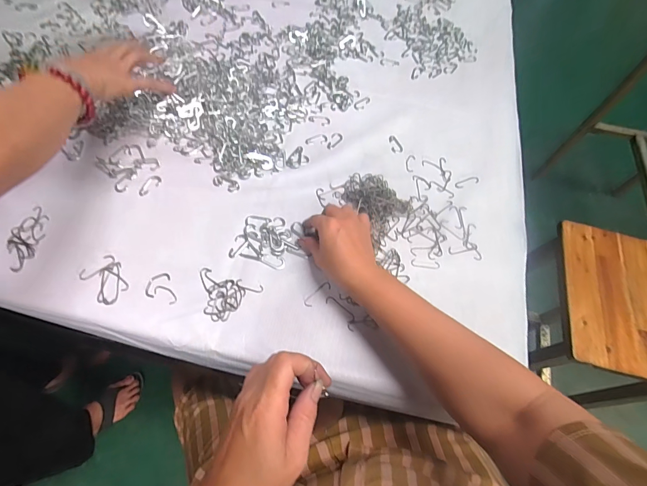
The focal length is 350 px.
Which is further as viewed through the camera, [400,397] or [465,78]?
[465,78]

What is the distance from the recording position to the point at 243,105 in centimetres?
58.7

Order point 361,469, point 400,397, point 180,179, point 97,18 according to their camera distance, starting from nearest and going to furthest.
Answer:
1. point 361,469
2. point 400,397
3. point 180,179
4. point 97,18

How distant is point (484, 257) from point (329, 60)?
455 mm

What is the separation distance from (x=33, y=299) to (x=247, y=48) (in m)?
0.535

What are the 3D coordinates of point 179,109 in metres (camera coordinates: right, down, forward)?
(-0.229, -0.211, 0.556)

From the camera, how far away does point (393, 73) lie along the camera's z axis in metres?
0.663

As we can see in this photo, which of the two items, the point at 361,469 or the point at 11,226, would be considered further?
the point at 11,226

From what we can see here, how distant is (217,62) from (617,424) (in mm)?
1602

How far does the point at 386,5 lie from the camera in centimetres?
75.3

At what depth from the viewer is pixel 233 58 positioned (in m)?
0.645

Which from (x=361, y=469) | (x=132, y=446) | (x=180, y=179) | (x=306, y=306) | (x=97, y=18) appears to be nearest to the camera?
(x=361, y=469)

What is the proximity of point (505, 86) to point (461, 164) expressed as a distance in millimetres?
226

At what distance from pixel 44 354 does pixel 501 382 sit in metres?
1.211

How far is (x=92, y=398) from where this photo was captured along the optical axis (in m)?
0.996

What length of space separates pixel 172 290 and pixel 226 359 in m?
0.112

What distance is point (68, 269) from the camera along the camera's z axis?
43.9cm

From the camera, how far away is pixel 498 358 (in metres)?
0.324

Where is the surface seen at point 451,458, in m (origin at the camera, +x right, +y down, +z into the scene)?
(0.160, 0.270, 0.440)

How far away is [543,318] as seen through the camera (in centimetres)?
112.8

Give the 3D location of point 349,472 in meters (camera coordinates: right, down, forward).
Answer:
(0.026, 0.234, 0.357)

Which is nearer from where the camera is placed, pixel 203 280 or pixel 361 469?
pixel 361 469

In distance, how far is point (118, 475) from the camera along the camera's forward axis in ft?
3.335
